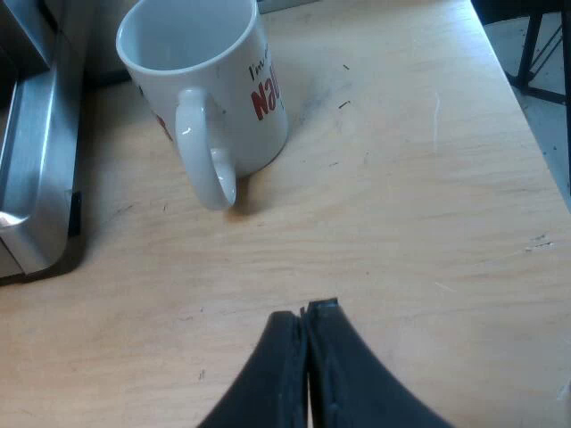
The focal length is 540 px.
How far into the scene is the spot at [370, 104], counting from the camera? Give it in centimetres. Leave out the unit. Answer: 36.2
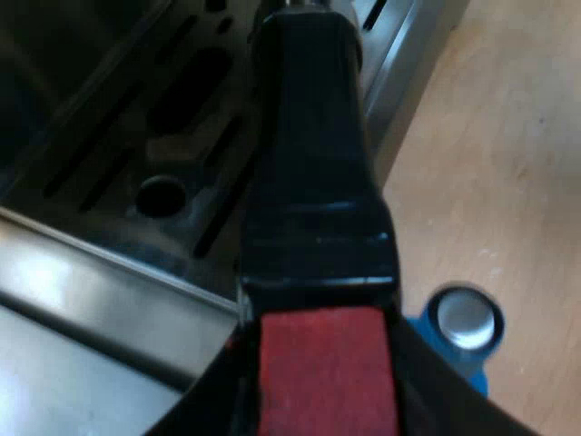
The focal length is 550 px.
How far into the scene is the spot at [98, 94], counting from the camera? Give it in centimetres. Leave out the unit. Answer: 23.7
